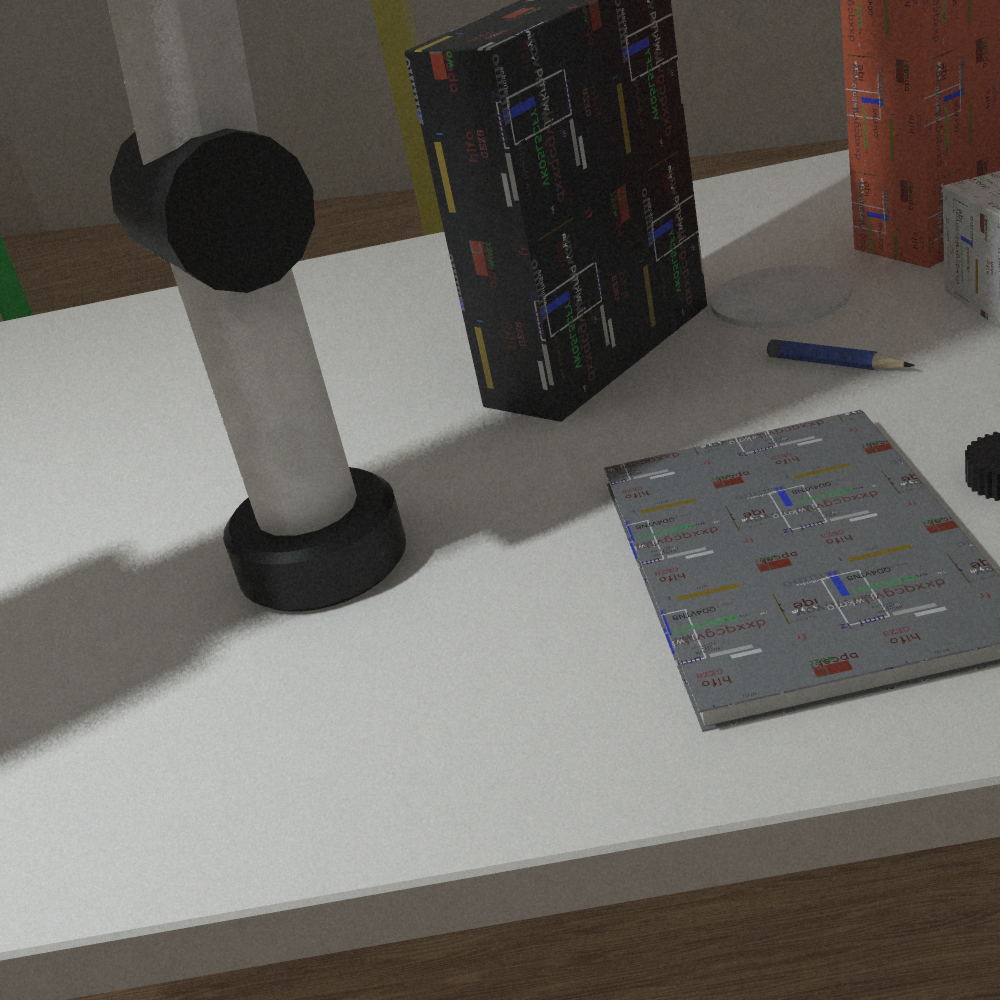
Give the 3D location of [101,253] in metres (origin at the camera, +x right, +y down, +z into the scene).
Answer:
(-1.133, -0.701, 3.722)

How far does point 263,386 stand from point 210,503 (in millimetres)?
180

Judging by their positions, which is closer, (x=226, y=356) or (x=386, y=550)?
(x=226, y=356)

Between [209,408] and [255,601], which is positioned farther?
[209,408]

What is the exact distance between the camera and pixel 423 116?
70.4cm

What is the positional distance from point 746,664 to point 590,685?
0.219 ft

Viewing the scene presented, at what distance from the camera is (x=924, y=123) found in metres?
0.798

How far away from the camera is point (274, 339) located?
58.9 centimetres

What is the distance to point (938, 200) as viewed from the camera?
2.715 feet

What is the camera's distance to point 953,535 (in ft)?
1.882

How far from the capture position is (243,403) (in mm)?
601

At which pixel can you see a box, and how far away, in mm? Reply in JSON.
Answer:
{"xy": [562, 192], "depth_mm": 719}

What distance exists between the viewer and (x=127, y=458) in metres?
0.831

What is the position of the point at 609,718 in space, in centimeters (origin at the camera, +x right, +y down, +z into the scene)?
(4.4, 8.9, 53.1)

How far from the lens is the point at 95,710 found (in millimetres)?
603

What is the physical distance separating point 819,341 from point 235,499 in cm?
35.8

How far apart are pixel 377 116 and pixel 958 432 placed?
3144mm

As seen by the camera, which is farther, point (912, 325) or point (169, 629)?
point (912, 325)
